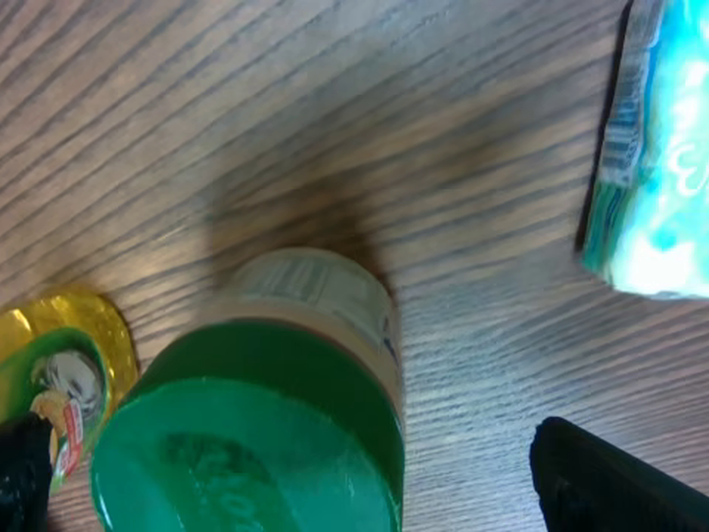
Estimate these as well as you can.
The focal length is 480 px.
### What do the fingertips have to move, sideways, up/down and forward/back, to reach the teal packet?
Right: 9.3 cm, up: 3.0 cm, forward: 3.8 cm.

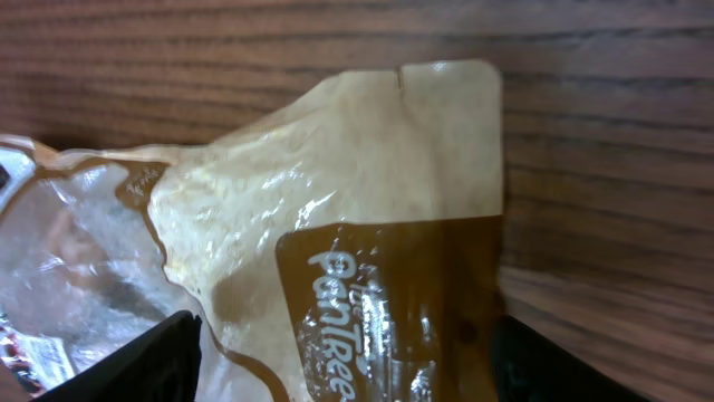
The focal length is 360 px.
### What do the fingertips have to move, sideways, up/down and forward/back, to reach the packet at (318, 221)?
Left: 1.1 cm, up: 1.6 cm, forward: 3.2 cm.

